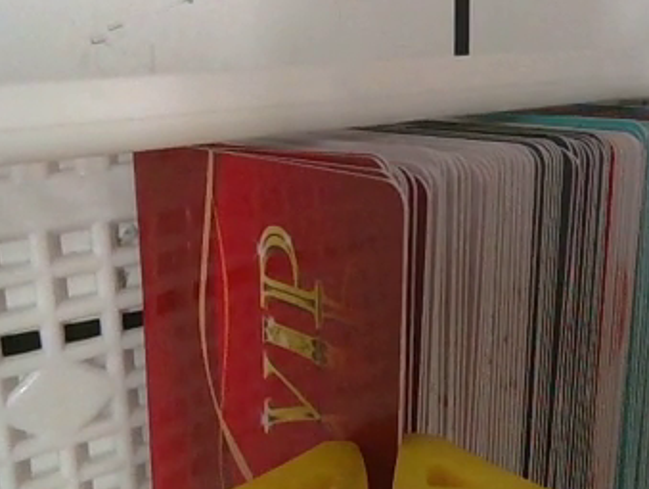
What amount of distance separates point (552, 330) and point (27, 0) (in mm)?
92

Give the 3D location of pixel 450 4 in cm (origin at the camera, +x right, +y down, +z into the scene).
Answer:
(2.6, -5.0, 15.3)

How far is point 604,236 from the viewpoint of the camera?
101 millimetres

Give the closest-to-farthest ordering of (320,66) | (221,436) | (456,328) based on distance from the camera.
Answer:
(456,328)
(221,436)
(320,66)

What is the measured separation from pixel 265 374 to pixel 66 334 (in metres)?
0.041

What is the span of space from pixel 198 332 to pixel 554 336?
53 millimetres

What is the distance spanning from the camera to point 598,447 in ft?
0.357

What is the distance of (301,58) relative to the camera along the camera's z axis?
0.140 m

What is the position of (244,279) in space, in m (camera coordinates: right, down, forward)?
(-0.011, 0.005, 0.107)

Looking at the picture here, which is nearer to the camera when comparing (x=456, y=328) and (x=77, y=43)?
(x=456, y=328)

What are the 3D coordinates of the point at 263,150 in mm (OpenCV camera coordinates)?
(-8, -13, 104)

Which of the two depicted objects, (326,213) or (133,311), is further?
(133,311)

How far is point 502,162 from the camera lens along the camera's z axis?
9.0 centimetres

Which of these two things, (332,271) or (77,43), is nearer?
(332,271)

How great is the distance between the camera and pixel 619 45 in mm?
179

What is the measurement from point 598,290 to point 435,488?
4.0 centimetres

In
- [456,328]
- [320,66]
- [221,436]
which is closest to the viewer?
[456,328]

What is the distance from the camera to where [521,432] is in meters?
0.099

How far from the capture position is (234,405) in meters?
0.113

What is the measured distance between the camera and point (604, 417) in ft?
0.356

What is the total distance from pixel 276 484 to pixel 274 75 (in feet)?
0.229

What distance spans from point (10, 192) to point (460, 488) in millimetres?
82

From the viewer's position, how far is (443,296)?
0.088 metres
